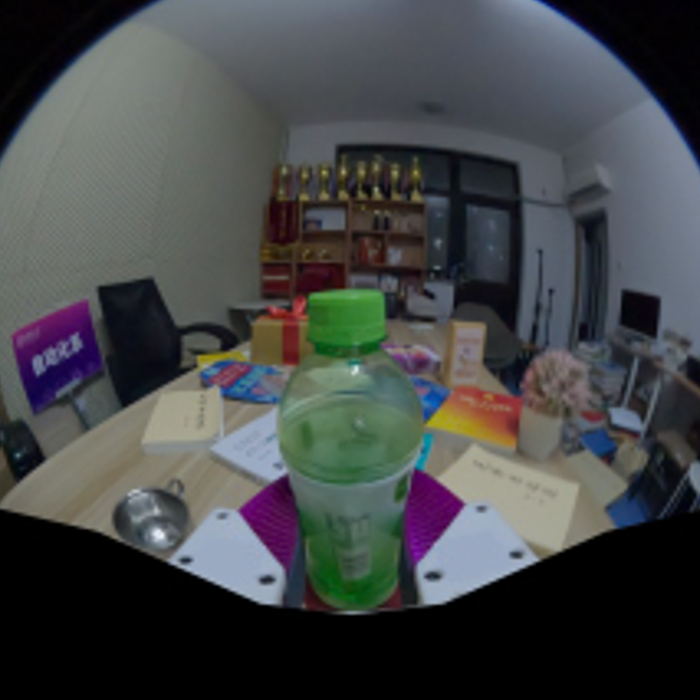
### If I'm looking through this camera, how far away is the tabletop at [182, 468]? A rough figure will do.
about 1 ft

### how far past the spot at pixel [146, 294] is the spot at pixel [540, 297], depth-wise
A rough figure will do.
about 5 ft

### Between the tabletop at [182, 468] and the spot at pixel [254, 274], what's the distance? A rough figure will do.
about 9 ft

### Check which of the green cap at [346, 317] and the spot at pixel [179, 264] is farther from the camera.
the spot at pixel [179, 264]

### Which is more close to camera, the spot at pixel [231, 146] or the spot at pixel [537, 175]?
the spot at pixel [231, 146]

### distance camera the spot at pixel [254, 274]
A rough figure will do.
about 10 ft

